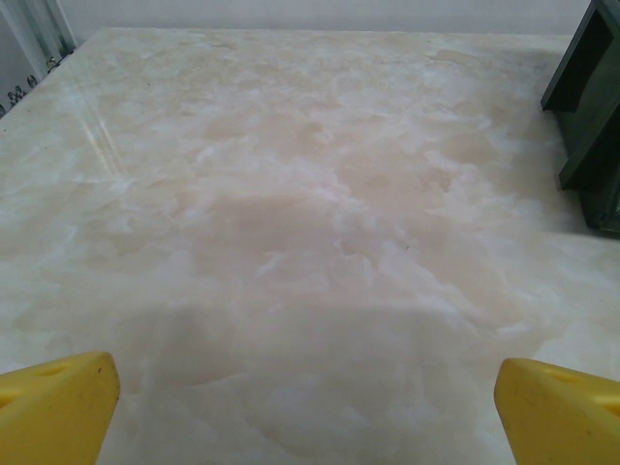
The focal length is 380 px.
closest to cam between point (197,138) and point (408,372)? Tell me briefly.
Point (408,372) is the nearer one.
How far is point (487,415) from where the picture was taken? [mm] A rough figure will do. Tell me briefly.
That's 148 mm.
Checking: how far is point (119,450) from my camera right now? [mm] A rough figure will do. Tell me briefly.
It's 142 mm away.
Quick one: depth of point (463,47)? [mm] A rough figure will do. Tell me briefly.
Somewhere near 366 mm.
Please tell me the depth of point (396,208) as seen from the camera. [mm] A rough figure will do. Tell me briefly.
About 223 mm from the camera.
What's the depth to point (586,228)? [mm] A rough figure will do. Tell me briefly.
Approximately 211 mm.
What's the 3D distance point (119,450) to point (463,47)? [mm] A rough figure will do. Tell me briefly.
Around 412 mm, point to point.
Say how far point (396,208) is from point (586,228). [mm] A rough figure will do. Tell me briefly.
The distance is about 105 mm.
